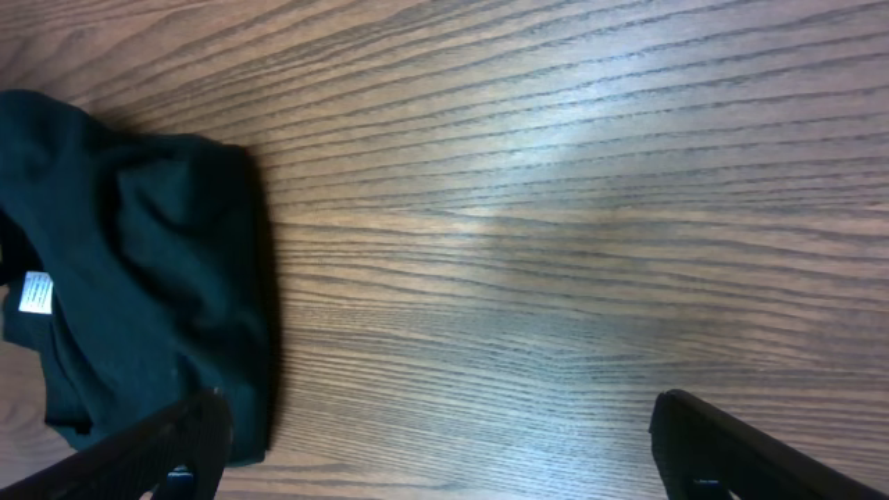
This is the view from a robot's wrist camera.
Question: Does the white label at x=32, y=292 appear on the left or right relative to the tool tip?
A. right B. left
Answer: B. left

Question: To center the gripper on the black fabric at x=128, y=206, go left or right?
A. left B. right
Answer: A. left

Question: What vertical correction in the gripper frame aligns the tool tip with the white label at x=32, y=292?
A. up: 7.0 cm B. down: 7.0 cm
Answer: B. down: 7.0 cm

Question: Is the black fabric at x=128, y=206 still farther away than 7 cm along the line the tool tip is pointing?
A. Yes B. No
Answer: A. Yes

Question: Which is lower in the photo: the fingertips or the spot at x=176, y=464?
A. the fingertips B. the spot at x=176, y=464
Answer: B. the spot at x=176, y=464

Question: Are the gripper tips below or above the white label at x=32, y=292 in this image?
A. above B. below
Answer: B. below

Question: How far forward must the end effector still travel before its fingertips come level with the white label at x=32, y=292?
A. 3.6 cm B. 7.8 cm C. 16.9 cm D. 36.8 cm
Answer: C. 16.9 cm

